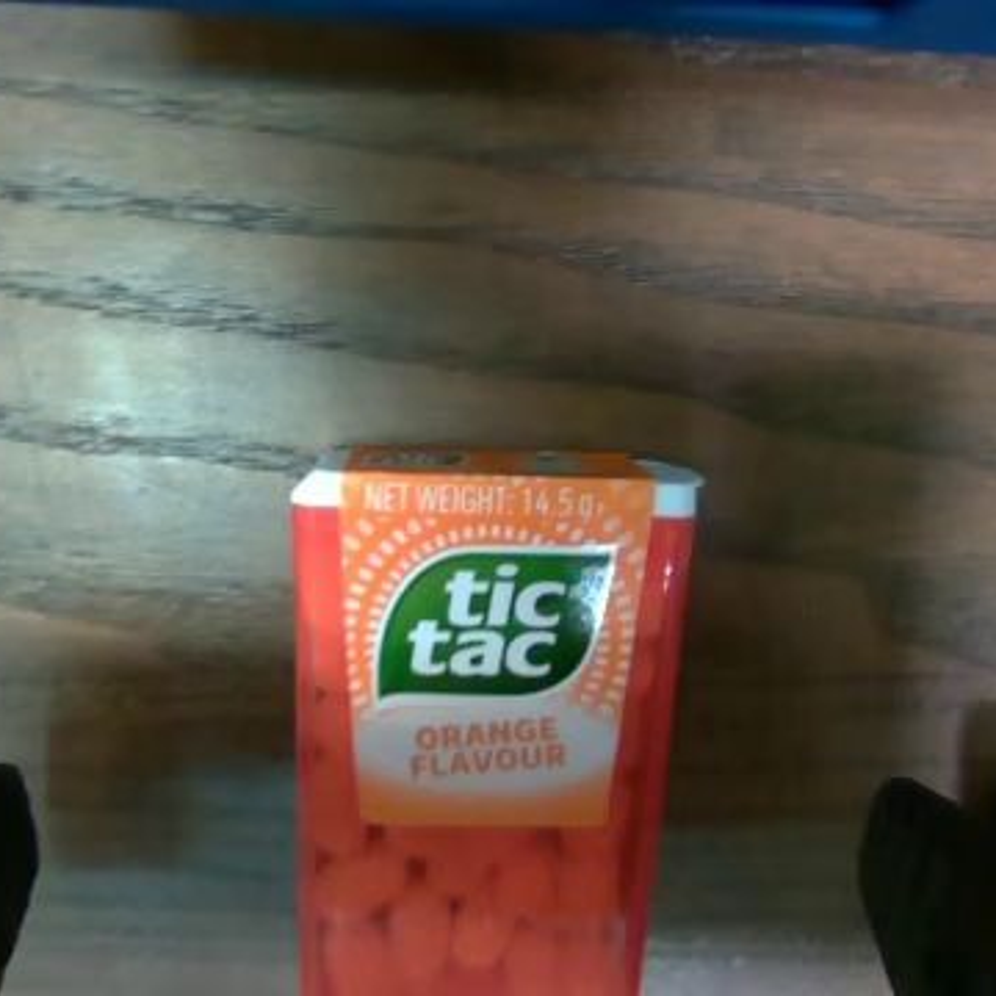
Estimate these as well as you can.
Hand cam up/down from the tool axis for the orange candy box at [493, 690] = up
